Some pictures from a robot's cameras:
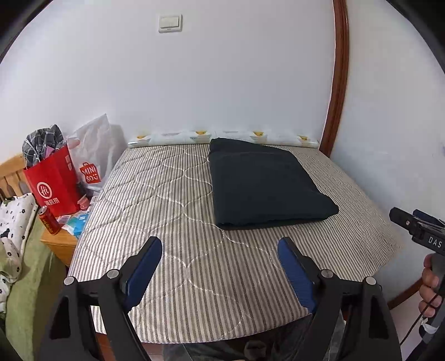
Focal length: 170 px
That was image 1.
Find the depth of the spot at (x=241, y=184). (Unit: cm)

35.5

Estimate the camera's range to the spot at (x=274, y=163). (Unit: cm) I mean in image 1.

41.7

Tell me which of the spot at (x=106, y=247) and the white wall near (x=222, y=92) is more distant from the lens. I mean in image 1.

white wall near (x=222, y=92)

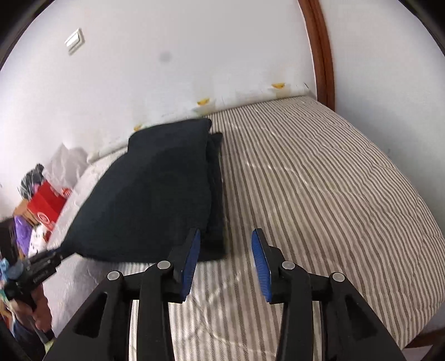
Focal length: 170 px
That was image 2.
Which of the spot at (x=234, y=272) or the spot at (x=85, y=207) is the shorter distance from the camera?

spot at (x=234, y=272)

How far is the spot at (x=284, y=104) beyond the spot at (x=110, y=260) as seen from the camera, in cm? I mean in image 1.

45.6

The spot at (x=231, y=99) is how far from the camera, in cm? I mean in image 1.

64.8

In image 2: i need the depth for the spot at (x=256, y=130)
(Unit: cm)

37.0

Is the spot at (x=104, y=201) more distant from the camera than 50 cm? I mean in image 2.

No.

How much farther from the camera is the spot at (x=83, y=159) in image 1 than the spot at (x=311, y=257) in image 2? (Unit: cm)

35.8

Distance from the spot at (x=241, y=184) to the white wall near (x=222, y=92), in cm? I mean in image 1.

48.0

